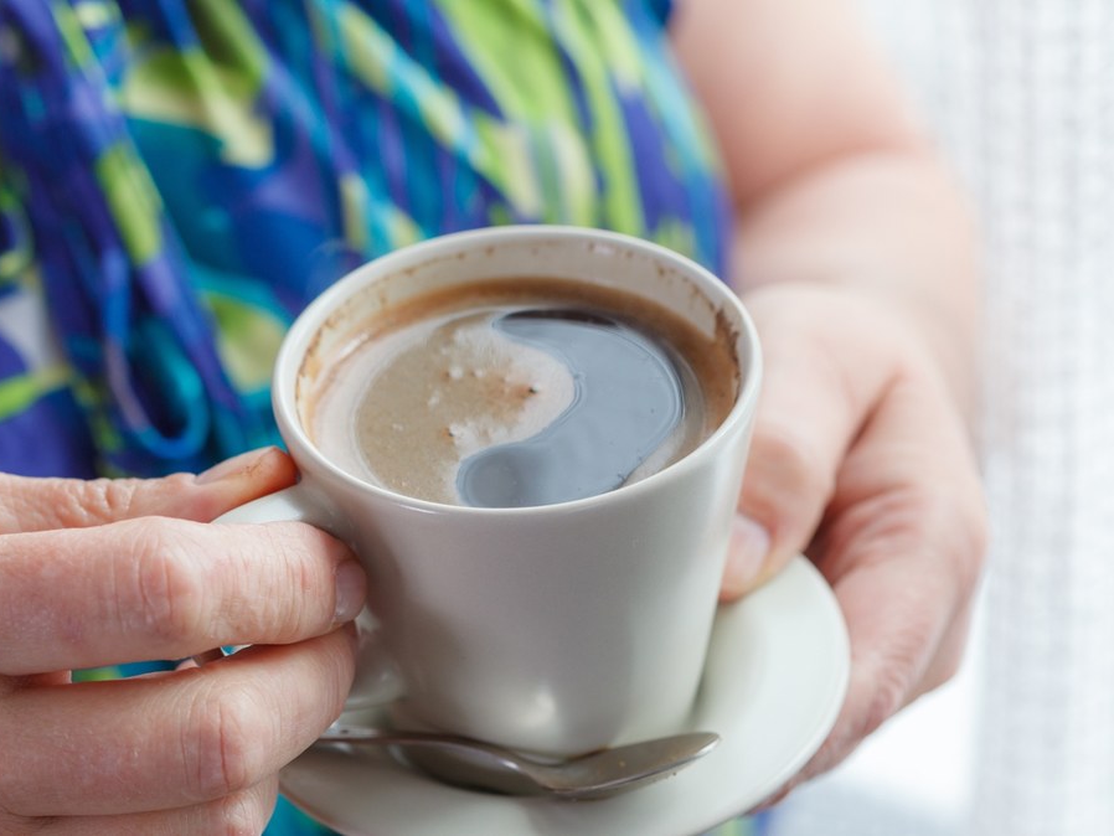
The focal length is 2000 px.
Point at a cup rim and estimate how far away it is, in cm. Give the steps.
Location: (509, 238)
Edges: (276, 367), (757, 347)
Span in the image = √((757 - 276)² + (367 - 347)²) = 481 px
Actual span ≈ 8.3 cm
Depth = focal length × actual span / span in the image = 2000 × 8.3 / 481 = 34.5 cm
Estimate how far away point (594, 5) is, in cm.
48.3
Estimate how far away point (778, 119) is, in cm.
52.7
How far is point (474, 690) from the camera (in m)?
0.340
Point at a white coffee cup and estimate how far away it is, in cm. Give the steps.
Location: (536, 569)
Edges: (484, 232), (565, 751)
Span in the image = √((565 - 484)² + (751 - 232)²) = 525 px
Actual span ≈ 8.7 cm
Depth = focal length × actual span / span in the image = 2000 × 8.7 / 525 = 33.1 cm
